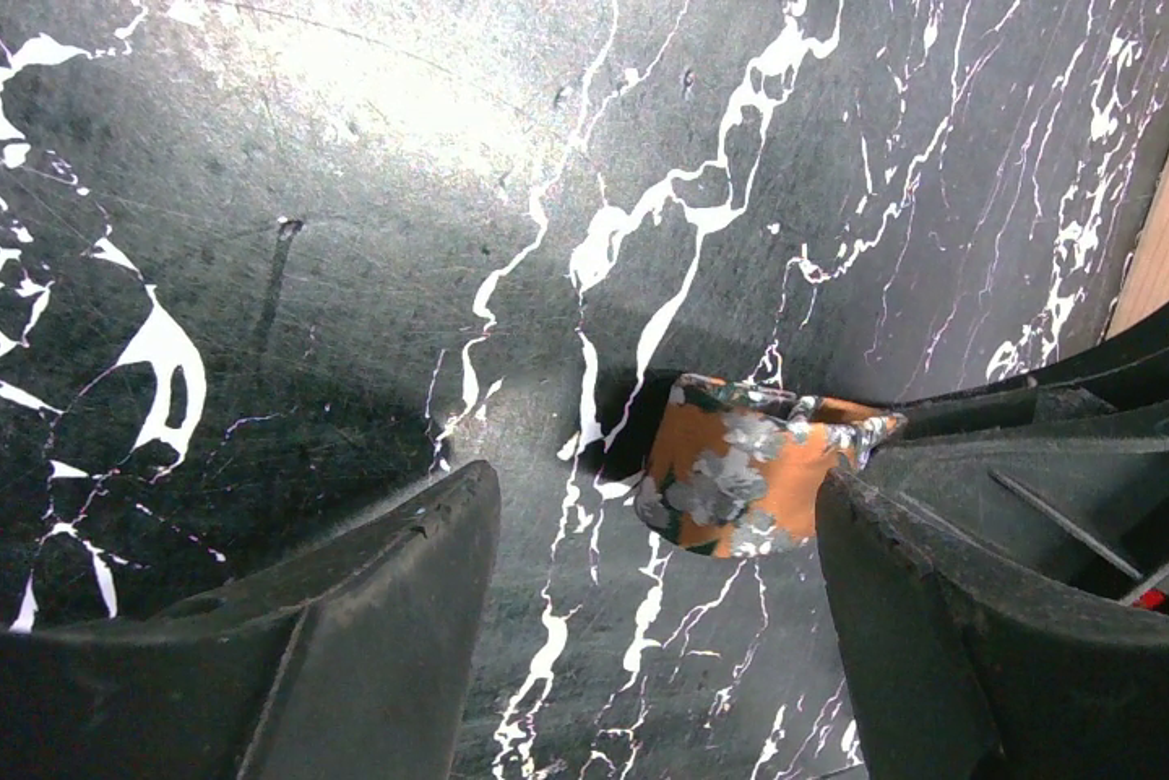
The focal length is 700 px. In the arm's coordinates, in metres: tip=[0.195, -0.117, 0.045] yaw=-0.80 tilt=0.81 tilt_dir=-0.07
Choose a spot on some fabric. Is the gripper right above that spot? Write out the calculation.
Fabric: at (752, 439)
Spot straight below the gripper: (571, 429)
Gap right in the picture ≈ 0.029 m
Gap up in the picture ≈ 0.001 m
Picture right, in the arm's axes = (cos(yaw), sin(yaw)) = (cos(-0.80), sin(-0.80)) = (0.697, -0.717)
Picture up, in the arm's axes = (-sin(yaw), cos(yaw)) = (0.717, 0.697)
Move = gap right × picture right + gap up × picture up = 0.029 × (0.697, -0.717) + 0.001 × (0.717, 0.697) = (0.021, -0.020) m
Target = tip + move = (0.195, -0.117) + (0.021, -0.020) = (0.216, -0.137) m
Length of the move = √(0.021² + (-0.020)²) = 0.029 m
Lined up (within 0.02 m)? 0.029 ≥ 0.02, so no
